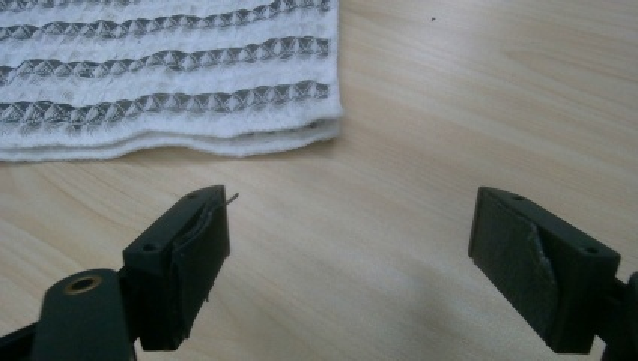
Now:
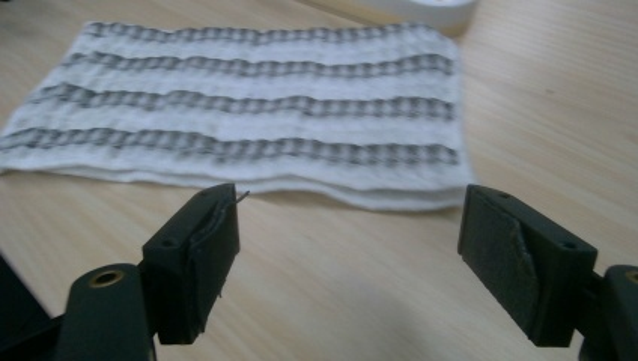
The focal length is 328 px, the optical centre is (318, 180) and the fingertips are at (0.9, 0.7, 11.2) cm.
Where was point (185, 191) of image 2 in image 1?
[40, 166]
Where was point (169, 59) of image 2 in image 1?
[20, 28]
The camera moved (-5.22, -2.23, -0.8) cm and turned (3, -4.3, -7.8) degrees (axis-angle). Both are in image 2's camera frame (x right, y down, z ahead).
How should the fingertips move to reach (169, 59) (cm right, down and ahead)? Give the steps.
Match in image 1: (20, 28)
Lens distortion: small
Corrected for the turn = (20, 28) rotated by (-3, 4.3, 7.8) degrees = (88, 23)
Parallax in x = 88 - 169 = -81 px
Pixels from centre = 88 - 318 = -230 px
Depth = (focal length × move right - pixels from centre × move ahead) / parallax = (328 × (-5.22) - (-230) × (-0.8)) / (-81) = (-1712.16 - 184) / (-81) = -1896.16 / (-81) = 23.4 cm
Right of the camera ≈ -10.7 cm
Down from the camera ≈ -8.7 cm
From the fingertips = (right, down, depth) - fingertips = (-10.7, -8.7, 23.4) - (0.9, 0.7, 11.2) = (-11.6, -9.4, 12.2) cm
Would closing now pinch that exact spot? no
